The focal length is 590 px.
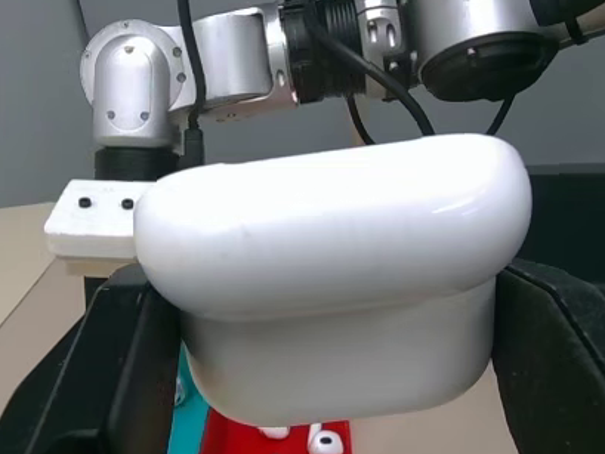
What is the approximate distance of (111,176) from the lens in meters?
0.290

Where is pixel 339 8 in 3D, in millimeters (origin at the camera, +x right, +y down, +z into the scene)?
(20, -119, 320)

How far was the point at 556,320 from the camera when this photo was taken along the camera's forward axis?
7.4cm

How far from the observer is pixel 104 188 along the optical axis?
260 millimetres

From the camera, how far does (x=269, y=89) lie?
32.7 cm

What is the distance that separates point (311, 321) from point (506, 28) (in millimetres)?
257

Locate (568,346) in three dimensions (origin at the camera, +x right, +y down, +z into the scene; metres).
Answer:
(0.032, 0.014, 0.070)

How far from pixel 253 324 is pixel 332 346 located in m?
0.013

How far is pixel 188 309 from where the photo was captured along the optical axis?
0.080 meters

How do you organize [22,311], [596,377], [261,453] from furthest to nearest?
[22,311] → [261,453] → [596,377]

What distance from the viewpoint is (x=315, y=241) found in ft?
0.238

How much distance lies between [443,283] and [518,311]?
0.054ft

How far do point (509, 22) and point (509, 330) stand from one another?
248 millimetres

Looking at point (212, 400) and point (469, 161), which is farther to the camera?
point (212, 400)

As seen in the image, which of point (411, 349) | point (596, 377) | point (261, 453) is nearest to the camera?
point (596, 377)

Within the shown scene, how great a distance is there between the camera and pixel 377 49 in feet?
1.047

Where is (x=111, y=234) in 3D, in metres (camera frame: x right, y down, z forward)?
(-0.082, 0.003, 0.248)

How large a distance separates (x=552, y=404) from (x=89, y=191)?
226mm

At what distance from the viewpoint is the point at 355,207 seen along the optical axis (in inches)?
2.87

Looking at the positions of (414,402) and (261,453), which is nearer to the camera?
(414,402)

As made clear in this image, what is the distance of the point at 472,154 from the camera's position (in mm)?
76

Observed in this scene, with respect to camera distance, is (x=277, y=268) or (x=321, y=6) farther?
(x=321, y=6)
